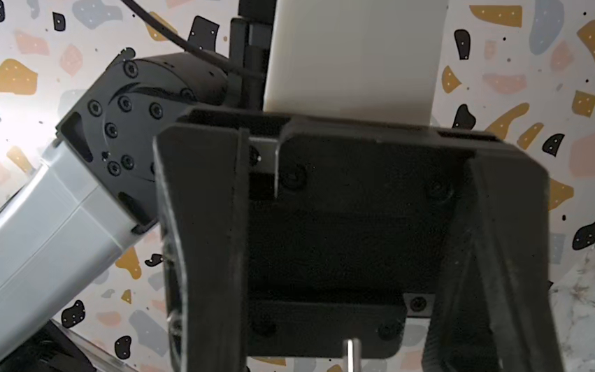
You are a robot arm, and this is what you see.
Estimate the real-world distance between the spot at pixel (425, 61) and the spot at pixel (186, 283). I need it in metres. No need to be exact.
Answer: 0.08 m
distance camera the spot at pixel (476, 75)
I need it in metres. No need to be exact.
Answer: 0.54 m
How far does the spot at pixel (44, 72) lie from the point of view of this shot, in metres? No need to be exact.
Answer: 0.65 m
Ranking the spot at pixel (186, 283) and the spot at pixel (270, 324) by distance from the camera, which comes out farther?
Answer: The spot at pixel (270, 324)
